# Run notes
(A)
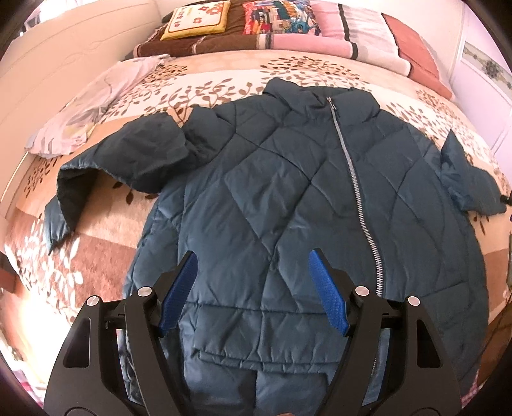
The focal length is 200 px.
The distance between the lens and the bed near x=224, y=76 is 48.1 cm.
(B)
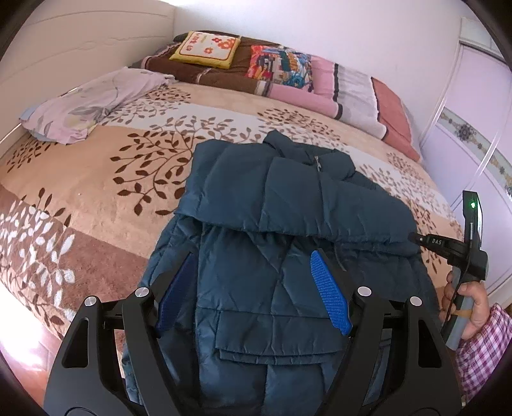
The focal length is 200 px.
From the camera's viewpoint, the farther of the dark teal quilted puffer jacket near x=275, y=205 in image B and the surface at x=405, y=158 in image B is the surface at x=405, y=158 in image B.
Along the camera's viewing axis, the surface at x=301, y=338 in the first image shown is 13.2 cm out.
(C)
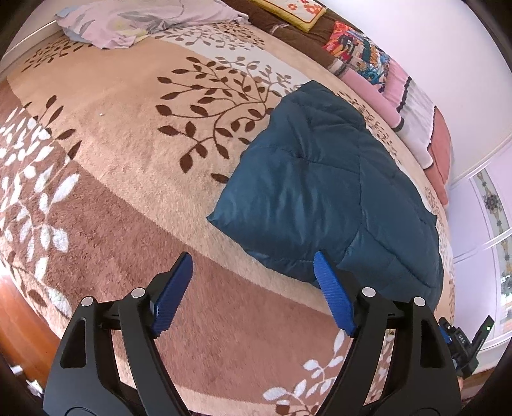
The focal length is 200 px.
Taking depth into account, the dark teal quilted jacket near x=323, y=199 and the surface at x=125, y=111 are 25.1 cm apart.
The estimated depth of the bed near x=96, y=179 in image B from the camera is 28.6 cm.
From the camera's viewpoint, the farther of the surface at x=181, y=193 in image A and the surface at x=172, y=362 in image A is the surface at x=181, y=193 in image A.
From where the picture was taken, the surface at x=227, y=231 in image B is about 25.3 cm away.
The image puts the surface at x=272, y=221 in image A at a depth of 19.5 cm.
